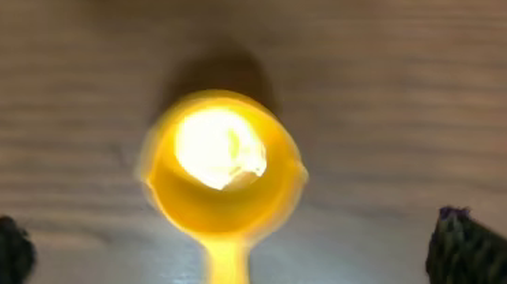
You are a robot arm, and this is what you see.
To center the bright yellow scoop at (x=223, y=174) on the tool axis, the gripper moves 0.4 cm to the left and 6.1 cm down.
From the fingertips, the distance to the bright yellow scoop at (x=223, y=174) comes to 12.1 cm.
